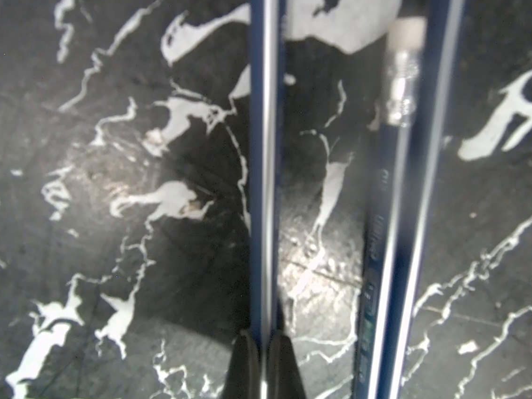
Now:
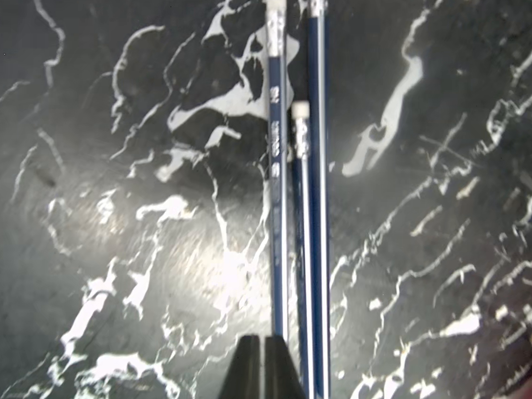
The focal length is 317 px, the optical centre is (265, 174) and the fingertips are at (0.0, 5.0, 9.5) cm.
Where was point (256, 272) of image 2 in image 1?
[299, 300]
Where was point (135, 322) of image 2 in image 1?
[115, 362]
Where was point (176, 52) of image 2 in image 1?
out of view
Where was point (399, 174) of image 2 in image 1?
out of view
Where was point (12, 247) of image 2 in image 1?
out of view
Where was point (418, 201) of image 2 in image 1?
out of view
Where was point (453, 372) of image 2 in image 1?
out of view
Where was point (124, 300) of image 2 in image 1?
[97, 332]
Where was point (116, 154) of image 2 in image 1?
[68, 103]
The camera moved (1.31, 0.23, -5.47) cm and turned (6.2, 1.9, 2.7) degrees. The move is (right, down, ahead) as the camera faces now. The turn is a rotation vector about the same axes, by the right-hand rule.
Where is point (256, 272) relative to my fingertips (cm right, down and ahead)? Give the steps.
In image 1: (299, 300)
Lens distortion: small
Without the rotation = (299, 300) rotated by (-6.2, -1.9, -2.7) degrees = (297, 340)
Disparity in y = 340 − 272 = 68 px
Pixels from centre = 340 − 174 = 166 px
Depth = (focal length × move down − pixels from centre × move ahead) ÷ disparity = (317 × 0.23 − 166 × (-5.47)) ÷ 68 = (72.91 − (-908.02)) ÷ 68 = 980.93 ÷ 68 = 14.4 cm
Right of the camera ≈ -0.4 cm
Down from the camera ≈ 4.2 cm
From the fingertips = (right, down, depth) − fingertips = (-0.4, 4.2, 14.4) − (0.0, 5.0, 9.5) = (-0.4, -0.8, 4.9) cm
Would the fingertips close on that exact spot? no
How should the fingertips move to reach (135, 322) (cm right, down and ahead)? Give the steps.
In image 1: (115, 362)
Lens distortion: small
Without the rotation = (115, 362) rotated by (-6.2, -1.9, -2.7) degrees = (100, 424)
Disparity in y = 424 − 322 = 102 px
Pixels from centre = 424 − 174 = 250 px
Depth = (focal length × move down − pixels from centre × move ahead) ÷ disparity = (317 × 0.23 − 250 × (-5.47)) ÷ 102 = (72.91 − (-1367.5)) ÷ 102 = 1440.41 ÷ 102 = 14.1 cm
Right of the camera ≈ -5.8 cm
Down from the camera ≈ 6.2 cm
From the fingertips = (right, down, depth) − fingertips = (-5.8, 6.2, 14.1) − (0.0, 5.0, 9.5) = (-5.8, 1.2, 4.6) cm
Would the fingertips close on that exact spot? no
